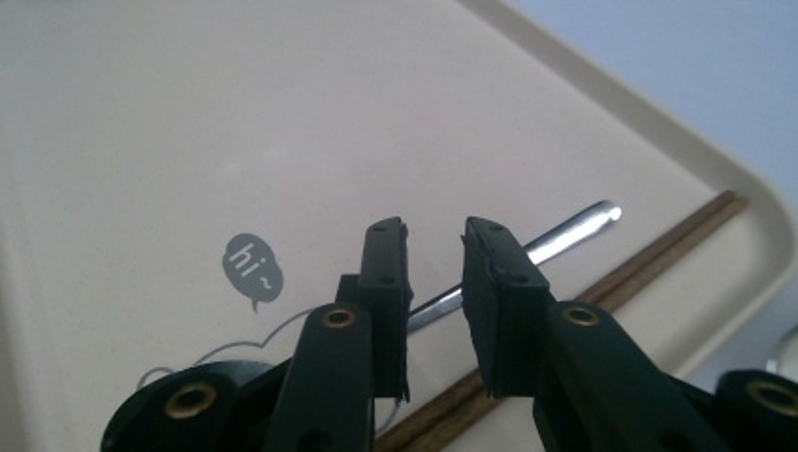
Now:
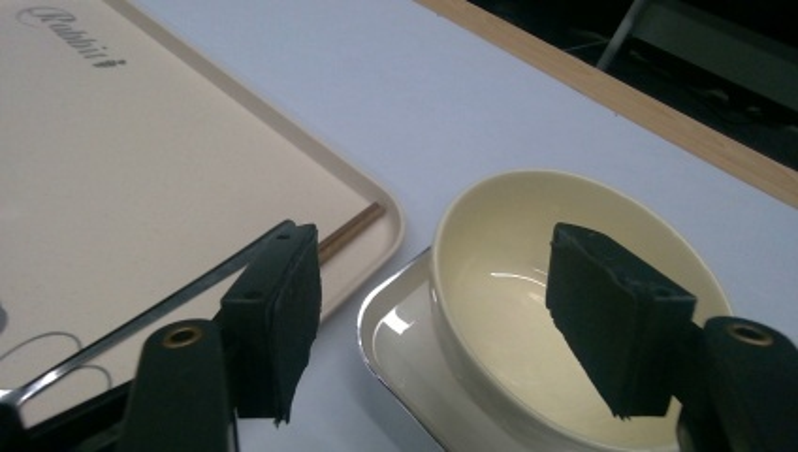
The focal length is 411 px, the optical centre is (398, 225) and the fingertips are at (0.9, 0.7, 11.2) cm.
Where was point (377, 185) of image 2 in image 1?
[729, 159]
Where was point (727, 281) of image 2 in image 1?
out of view
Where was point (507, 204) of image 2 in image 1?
out of view
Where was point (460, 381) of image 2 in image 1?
out of view
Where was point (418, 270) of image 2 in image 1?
out of view
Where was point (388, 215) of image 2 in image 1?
[752, 211]
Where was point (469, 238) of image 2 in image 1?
out of view
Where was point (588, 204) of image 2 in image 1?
out of view
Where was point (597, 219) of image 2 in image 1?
out of view
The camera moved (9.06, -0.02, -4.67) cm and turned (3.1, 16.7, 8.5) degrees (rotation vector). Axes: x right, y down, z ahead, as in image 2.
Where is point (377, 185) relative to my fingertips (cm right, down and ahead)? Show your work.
In image 1: (729, 159)
Lens distortion: small
Without the rotation = (729, 159) rotated by (-3.1, -16.7, -8.5) degrees = (555, 158)
Parallax in x = 555 - 377 = 178 px
Pixels from centre = 555 - 398 = 157 px
Depth = (focal length * move right - pixels from centre * move ahead) / parallax = (411 * 9.06 - 157 * (-4.67)) / 178 = (3723.66 - (-733.19)) / 178 = 4456.85 / 178 = 25.0 cm
Right of the camera = (x - centre x) * depth / focal length = (377 - 398) * 25.0 / 411 = -1.3 cm
Down from the camera = (y - centre y) * depth / focal length = (185 - 225) * 25.0 / 411 = -2.4 cm
From the fingertips = (right, down, depth) - fingertips = (-1.3, -2.4, 25.0) - (0.9, 0.7, 11.2) = (-2.2, -3.1, 13.8) cm
Between the fingers? no
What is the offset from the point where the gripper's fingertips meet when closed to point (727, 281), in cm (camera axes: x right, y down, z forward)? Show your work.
In image 1: out of view, so can't triangulate
Estimated depth: about 26.0 cm
Right of the camera: about 21.1 cm
Down from the camera: about 3.6 cm
From the fingertips = (right, down, depth) - fingertips = (21.1, 3.6, 26.0) - (0.9, 0.7, 11.2) = (20.2, 2.9, 14.8) cm
Between the fingers? no
